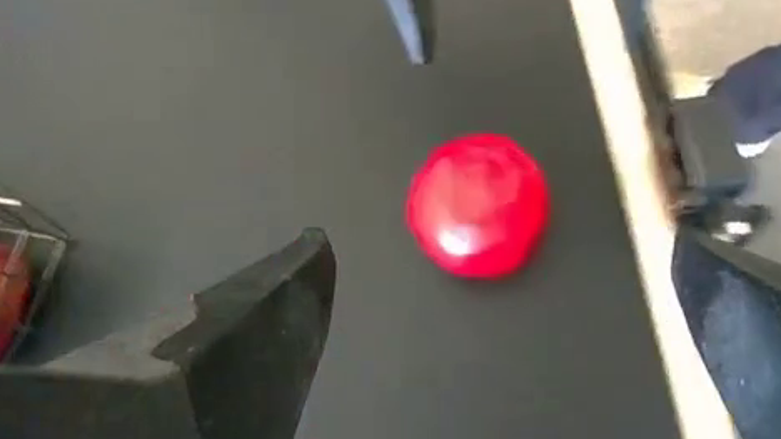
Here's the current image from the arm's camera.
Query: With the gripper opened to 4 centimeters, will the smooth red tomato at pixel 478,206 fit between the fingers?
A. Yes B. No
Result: B.
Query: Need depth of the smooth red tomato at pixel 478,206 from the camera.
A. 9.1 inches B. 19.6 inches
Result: A.
